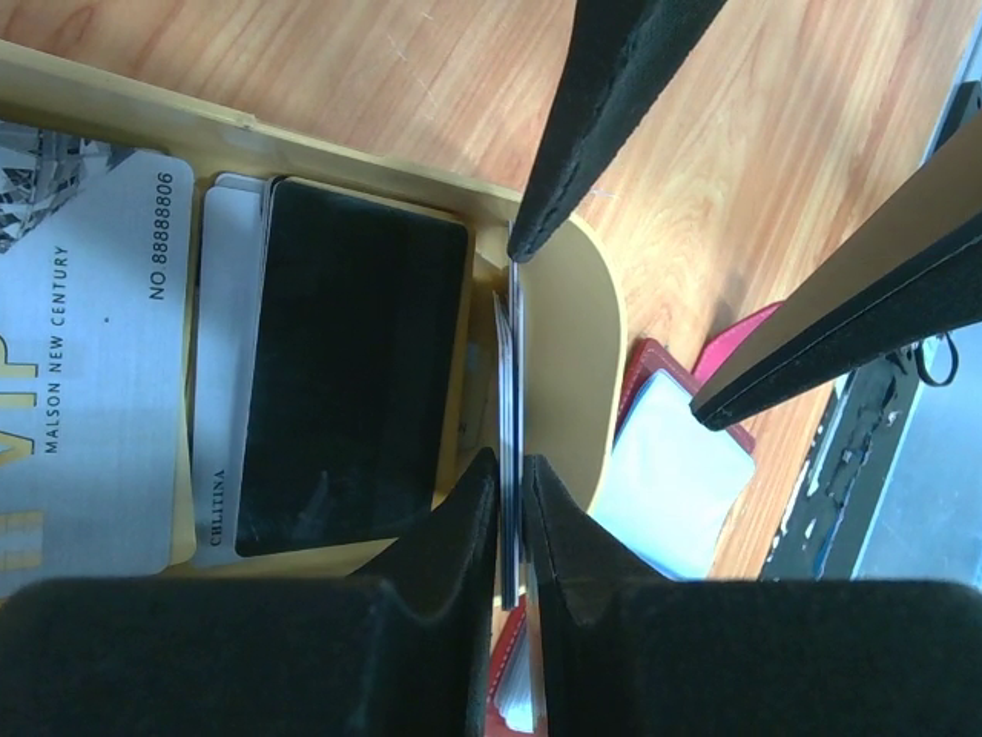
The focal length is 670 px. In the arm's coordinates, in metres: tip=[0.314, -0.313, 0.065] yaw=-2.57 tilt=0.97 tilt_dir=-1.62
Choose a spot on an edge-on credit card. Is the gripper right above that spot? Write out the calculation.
Edge-on credit card: at (513, 353)
Going straight down, the gripper lands at: (428, 430)
Error right in the picture ≈ -0.012 m (as if seen from straight overhead; perspective puts the point's pixel right of the landing spot)
Error up in the picture ≈ 0.024 m
Picture right, in the arm's axes = (cos(yaw), sin(yaw)) = (cos(-2.57), sin(-2.57)) = (-0.841, -0.541)
Picture up, in the arm's axes = (-sin(yaw), cos(yaw)) = (0.541, -0.841)
Move = error right × picture right + error up × picture up = -0.012 × (-0.841, -0.541) + 0.024 × (0.541, -0.841) = (0.023, -0.014) m
Goal = tip + move = (0.314, -0.313) + (0.023, -0.014) = (0.337, -0.327) m
Length of the move = √(0.023² + (-0.014)²) = 0.027 m
Lined up (within 0.02 m)? 0.027 ≥ 0.02, so no
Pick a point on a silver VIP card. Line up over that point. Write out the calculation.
Silver VIP card: at (9, 353)
Going straight down, the gripper lands at: (428, 430)
Error right in the picture ≈ -0.088 m
Error up in the picture ≈ 0.024 m
Picture right, in the arm's axes = (cos(yaw), sin(yaw)) = (cos(-2.57), sin(-2.57)) = (-0.841, -0.541)
Picture up, in the arm's axes = (-sin(yaw), cos(yaw)) = (0.541, -0.841)
Move = error right × picture right + error up × picture up = -0.088 × (-0.841, -0.541) + 0.024 × (0.541, -0.841) = (0.087, 0.027) m
Goal = tip + move = (0.314, -0.313) + (0.087, 0.027) = (0.401, -0.286) m
Length of the move = √(0.087² + 0.027²) = 0.091 m
Lined up before the move (within 0.02 m)? 0.091 ≥ 0.02, so no
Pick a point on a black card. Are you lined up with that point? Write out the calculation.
Black card: at (344, 369)
Going straight down, the gripper lands at: (428, 430)
Error right in the picture ≈ -0.024 m
Error up in the picture ≈ 0.018 m
Picture right, in the arm's axes = (cos(yaw), sin(yaw)) = (cos(-2.57), sin(-2.57)) = (-0.841, -0.541)
Picture up, in the arm's axes = (-sin(yaw), cos(yaw)) = (0.541, -0.841)
Move = error right × picture right + error up × picture up = -0.024 × (-0.841, -0.541) + 0.018 × (0.541, -0.841) = (0.030, -0.002) m
Goal = tip + move = (0.314, -0.313) + (0.030, -0.002) = (0.344, -0.315) m
Length of the move = √(0.030² + (-0.002)²) = 0.030 m
Lined up (within 0.02 m)? 0.030 ≥ 0.02, so no
